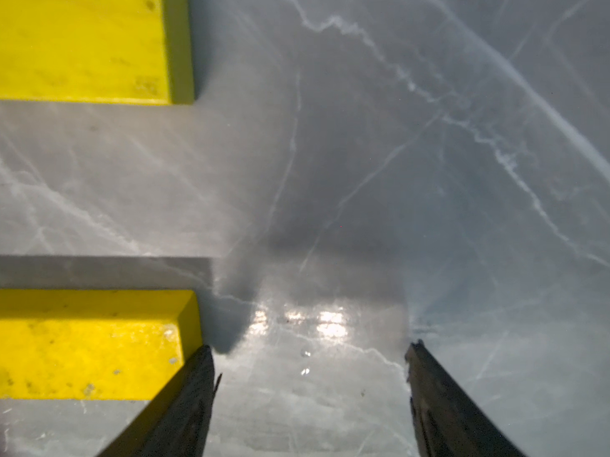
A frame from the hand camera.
Prompt: In the image seen by the wrist camera, must the arm shift upward or downward to aim at the narrow yellow block at <8, 344>?
Response: In this camera frame, the fingers aim at the narrow yellow block at <8, 344> once they move up.

Prompt: do i go right to grab the narrow yellow block at <8, 344>? Answer yes or no.
Response: no

